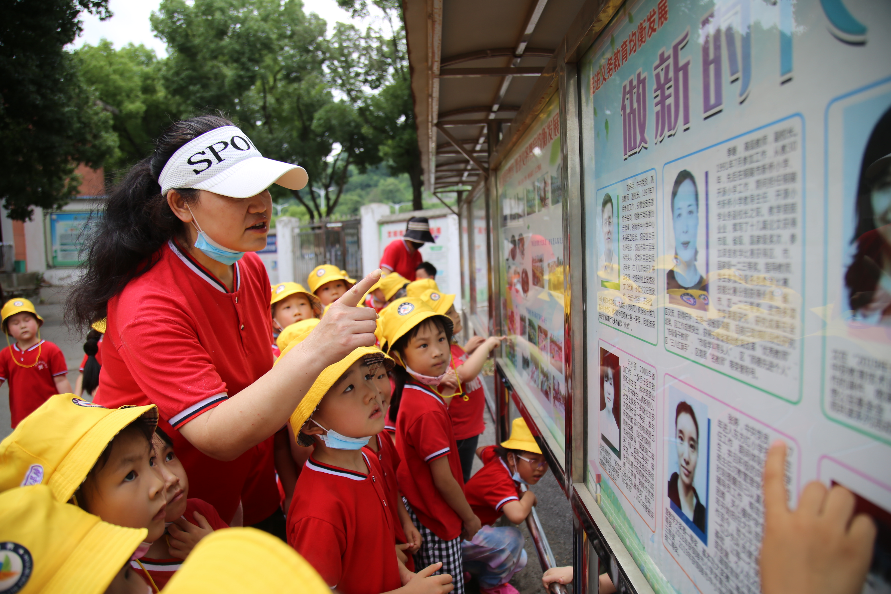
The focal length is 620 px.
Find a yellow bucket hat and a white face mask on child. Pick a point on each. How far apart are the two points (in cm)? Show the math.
Yellow bucket hat: pixel (328, 379), depth ~ 123.5 cm
White face mask on child: pixel (341, 440), depth ~ 125.6 cm
Gap across the image ~ 12.7 cm
Depth gap = 125.6 - 123.5 = 2.1 cm
Distance = sqrt(gap across the image**2 + depth gap**2) = sqrt(12.7**2 + 2.1**2) = 12.9 cm
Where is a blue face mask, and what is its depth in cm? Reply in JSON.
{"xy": [214, 246], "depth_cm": 111.9}
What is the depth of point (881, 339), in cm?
55.2
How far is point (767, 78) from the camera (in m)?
0.644
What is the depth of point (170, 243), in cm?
115.7
